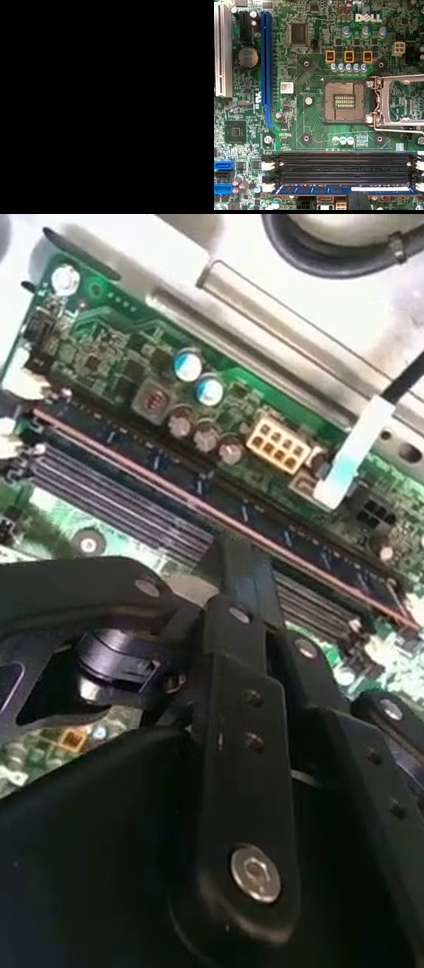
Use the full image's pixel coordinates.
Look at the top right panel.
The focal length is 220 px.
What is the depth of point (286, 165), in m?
0.218
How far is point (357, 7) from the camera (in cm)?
21.7
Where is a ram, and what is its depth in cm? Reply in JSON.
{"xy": [329, 189], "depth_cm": 20.7}
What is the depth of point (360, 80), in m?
0.220
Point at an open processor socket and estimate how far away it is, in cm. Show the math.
Pixel: (344, 101)
Edges: (344, 81), (344, 122)
Size in pixels = 122 − 81 = 41 px
True size ≈ 4.1 cm
Depth = focal length × true size / size in pixels = 220 × 4.1 / 41 = 22.0 cm
